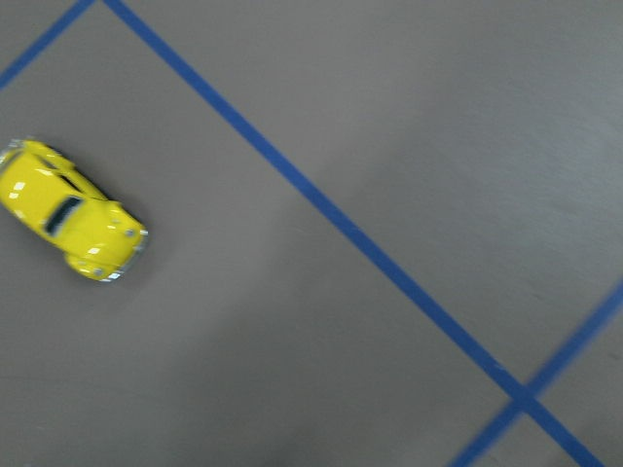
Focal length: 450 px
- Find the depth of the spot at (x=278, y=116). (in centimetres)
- 29cm
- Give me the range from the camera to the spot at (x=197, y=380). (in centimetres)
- 28cm
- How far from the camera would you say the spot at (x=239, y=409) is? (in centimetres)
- 28cm
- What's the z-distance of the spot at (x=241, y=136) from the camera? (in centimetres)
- 30cm
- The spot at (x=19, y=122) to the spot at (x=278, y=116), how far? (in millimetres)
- 185mm
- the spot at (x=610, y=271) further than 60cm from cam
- no
